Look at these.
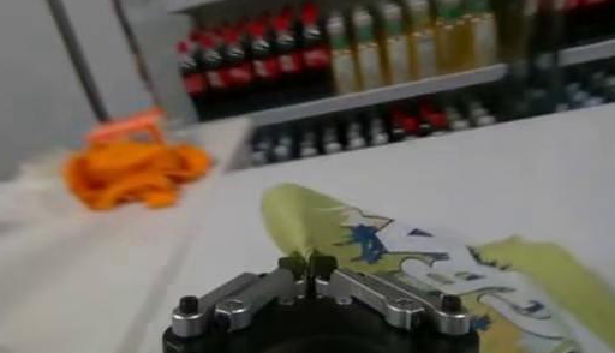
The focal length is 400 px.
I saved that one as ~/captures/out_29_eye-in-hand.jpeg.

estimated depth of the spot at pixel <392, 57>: 41.5 inches
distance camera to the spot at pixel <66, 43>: 64.1 inches
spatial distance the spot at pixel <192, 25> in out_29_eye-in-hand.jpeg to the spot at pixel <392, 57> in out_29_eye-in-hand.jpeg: 28.4 inches
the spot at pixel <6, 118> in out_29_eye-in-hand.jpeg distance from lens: 69.7 inches
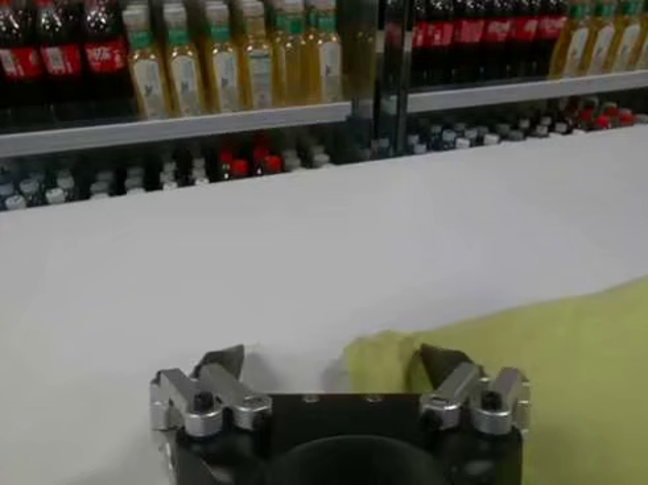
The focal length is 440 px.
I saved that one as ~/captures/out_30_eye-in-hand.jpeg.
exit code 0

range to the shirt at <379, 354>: 8.6 inches
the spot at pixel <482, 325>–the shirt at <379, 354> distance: 2.6 inches
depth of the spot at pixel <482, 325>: 9.7 inches
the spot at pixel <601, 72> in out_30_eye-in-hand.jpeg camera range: 44.0 inches
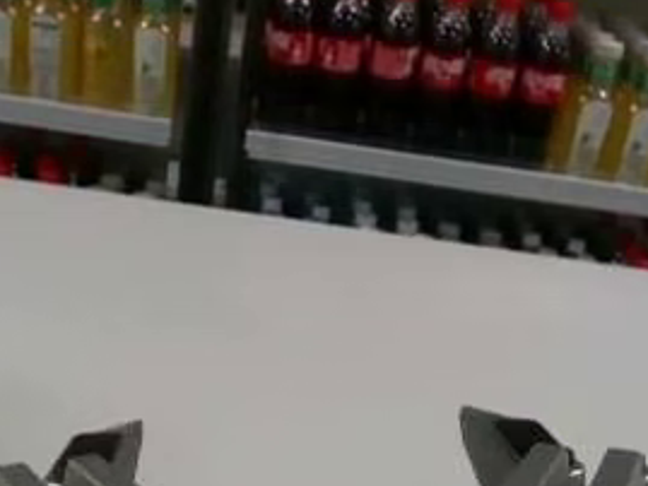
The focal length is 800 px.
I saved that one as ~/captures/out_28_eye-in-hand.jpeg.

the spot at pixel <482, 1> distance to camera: 43.6 inches
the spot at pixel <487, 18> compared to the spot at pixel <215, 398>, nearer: the spot at pixel <215, 398>
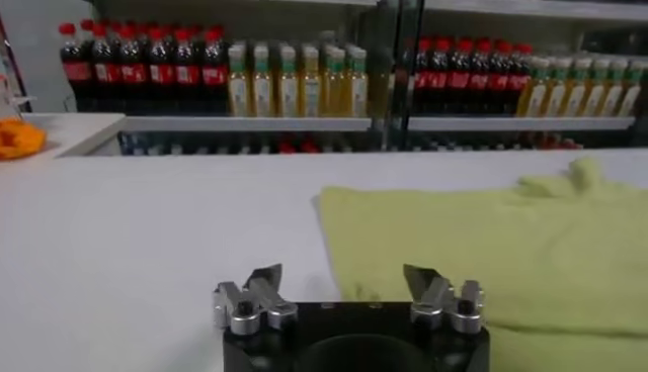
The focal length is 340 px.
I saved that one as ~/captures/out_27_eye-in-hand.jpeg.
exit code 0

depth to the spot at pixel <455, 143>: 50.6 inches
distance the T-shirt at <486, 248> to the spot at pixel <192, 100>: 35.4 inches
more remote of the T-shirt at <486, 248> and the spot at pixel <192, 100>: the spot at pixel <192, 100>
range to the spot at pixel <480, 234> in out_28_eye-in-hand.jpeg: 52.1 inches
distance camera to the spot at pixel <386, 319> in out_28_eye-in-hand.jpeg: 20.1 inches
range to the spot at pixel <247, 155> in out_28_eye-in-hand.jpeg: 43.6 inches
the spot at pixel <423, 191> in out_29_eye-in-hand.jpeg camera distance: 19.1 inches
